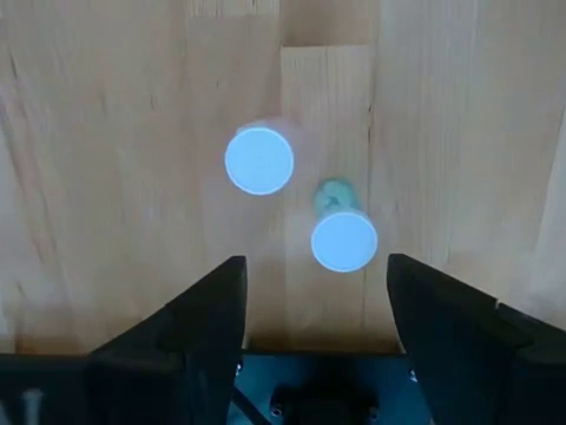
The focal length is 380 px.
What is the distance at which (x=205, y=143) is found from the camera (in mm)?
206

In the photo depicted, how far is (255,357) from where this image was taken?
0.218 m

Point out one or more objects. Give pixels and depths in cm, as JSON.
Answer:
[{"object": "green-sided bottle", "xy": [344, 237], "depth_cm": 14.9}, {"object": "pink-sided bottle", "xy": [261, 159], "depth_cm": 14.3}]

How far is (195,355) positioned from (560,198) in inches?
8.53

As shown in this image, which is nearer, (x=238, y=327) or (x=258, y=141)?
(x=238, y=327)

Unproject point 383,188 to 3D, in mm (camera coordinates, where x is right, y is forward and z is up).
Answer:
(55, 207, 13)

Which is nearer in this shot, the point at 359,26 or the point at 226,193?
the point at 359,26

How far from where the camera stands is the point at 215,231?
0.222m

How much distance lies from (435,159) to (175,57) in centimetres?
14.5

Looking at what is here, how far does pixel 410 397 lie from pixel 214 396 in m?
0.180

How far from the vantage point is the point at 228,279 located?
0.086m

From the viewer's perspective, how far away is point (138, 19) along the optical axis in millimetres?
188

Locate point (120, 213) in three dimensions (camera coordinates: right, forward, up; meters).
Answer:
(-0.095, 0.222, 0.000)

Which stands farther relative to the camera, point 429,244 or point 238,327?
point 429,244

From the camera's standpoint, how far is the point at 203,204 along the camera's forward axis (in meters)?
0.217

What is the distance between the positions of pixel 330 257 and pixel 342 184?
0.209ft

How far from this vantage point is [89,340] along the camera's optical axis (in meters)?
0.254

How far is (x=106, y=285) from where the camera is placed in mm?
239
